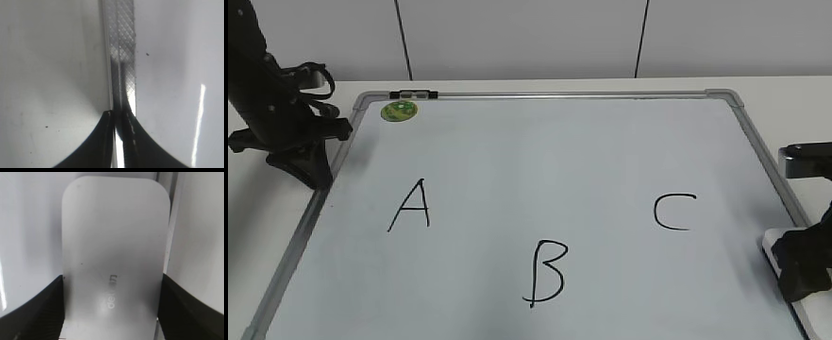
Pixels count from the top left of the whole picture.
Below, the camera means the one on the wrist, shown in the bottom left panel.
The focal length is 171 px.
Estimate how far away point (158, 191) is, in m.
0.09
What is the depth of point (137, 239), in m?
0.10
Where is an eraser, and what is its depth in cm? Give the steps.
Location: (114, 242)
Edge pixels: (63, 256), (163, 256)
Span in pixels = 163 − 63 = 100 px
Actual span ≈ 5.8 cm
Distance = focal length × actual span ÷ span in pixels = 171 × 5.8 ÷ 100 = 9.9 cm
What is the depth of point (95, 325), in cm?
10.7
